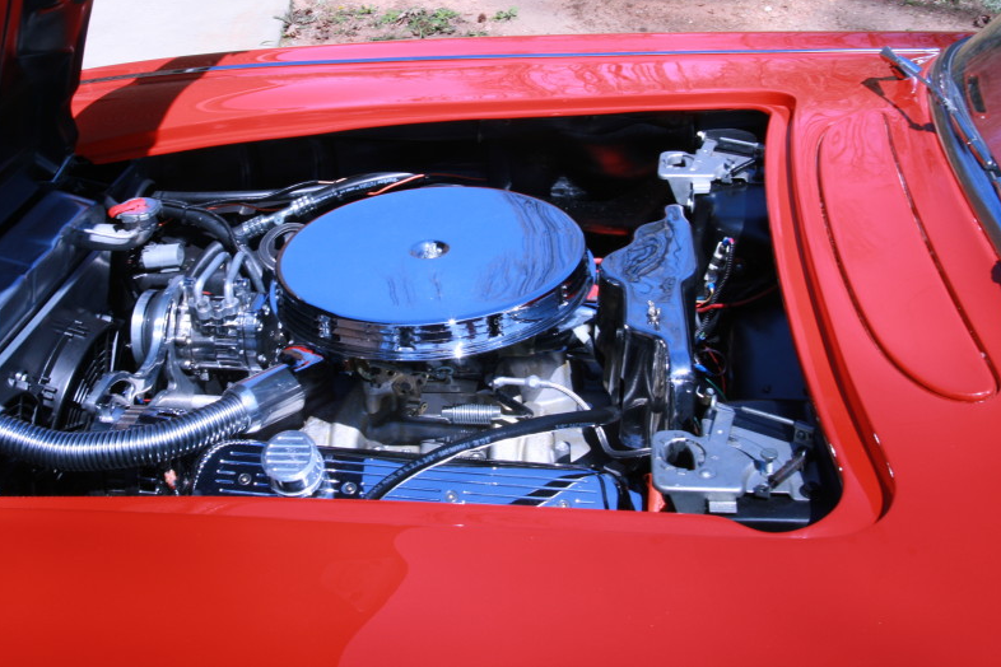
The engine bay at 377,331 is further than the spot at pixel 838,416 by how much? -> 0.26 m
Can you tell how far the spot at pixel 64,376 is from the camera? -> 1.70 m
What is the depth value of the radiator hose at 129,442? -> 1.51 m
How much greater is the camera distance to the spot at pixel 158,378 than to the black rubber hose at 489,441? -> 0.28 m
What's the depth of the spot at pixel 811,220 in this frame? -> 1.58 m
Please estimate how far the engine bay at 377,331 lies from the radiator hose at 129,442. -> 0.31 m
